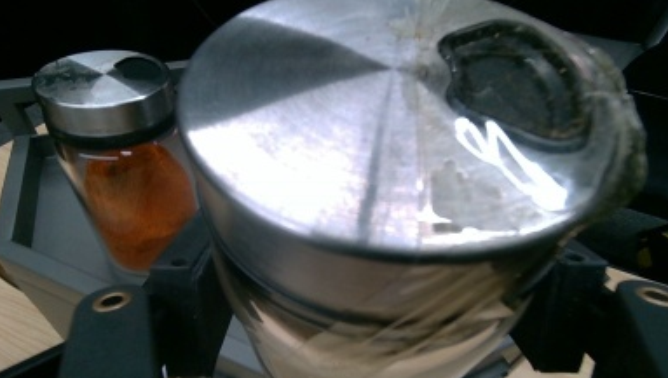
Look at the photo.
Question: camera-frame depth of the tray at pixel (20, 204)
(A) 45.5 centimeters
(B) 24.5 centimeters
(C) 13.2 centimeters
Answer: B

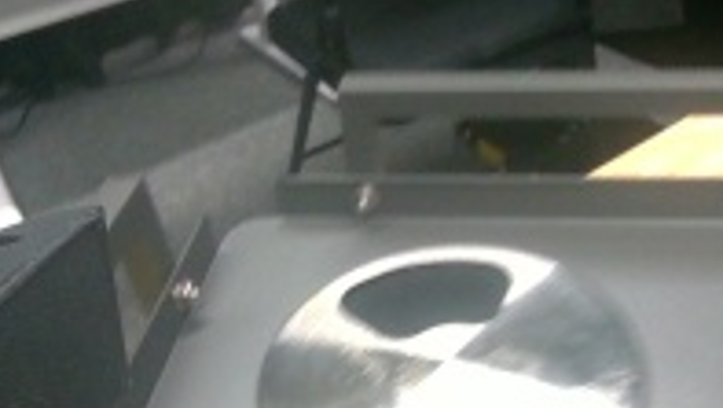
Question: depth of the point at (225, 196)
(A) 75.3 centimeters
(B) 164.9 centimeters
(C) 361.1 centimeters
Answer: B

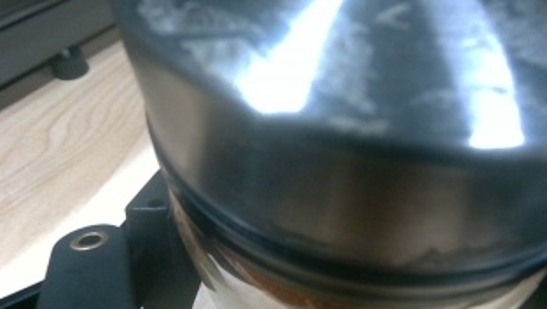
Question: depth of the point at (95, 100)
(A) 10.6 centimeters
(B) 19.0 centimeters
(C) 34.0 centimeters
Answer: B

